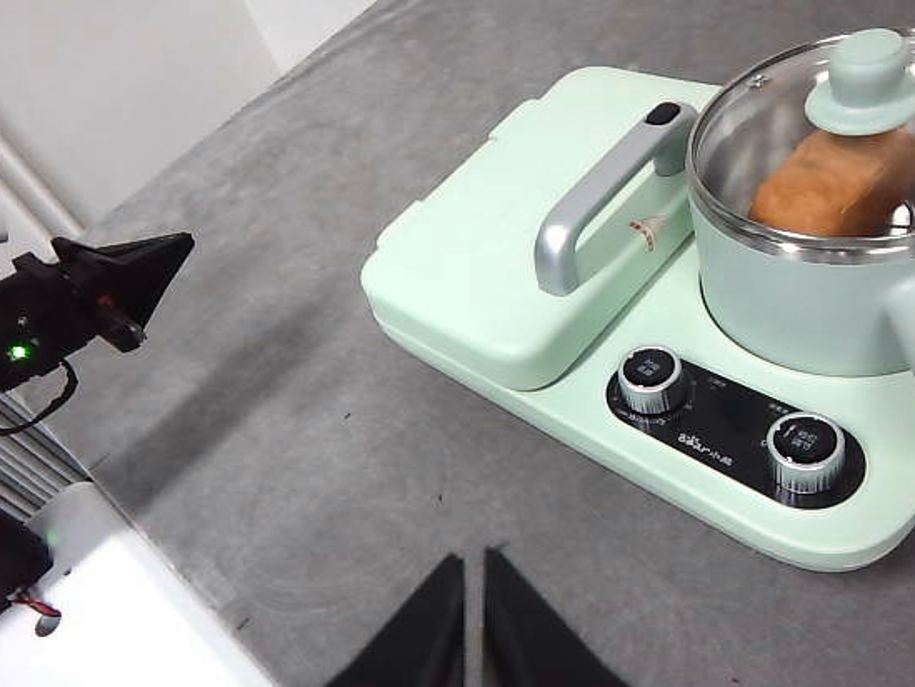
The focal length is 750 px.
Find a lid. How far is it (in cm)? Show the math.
Pixel: (854, 84)
Edge pixels: (839, 37), (839, 262)
Size in the image = 262 - 37 = 225 px
Actual size ≈ 9.9 cm
Distance from the camera = focal length × actual size / size in the image = 750 × 9.9 / 225 = 33.0 cm
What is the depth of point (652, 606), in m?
0.397
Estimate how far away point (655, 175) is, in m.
0.443
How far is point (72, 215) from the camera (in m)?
1.435
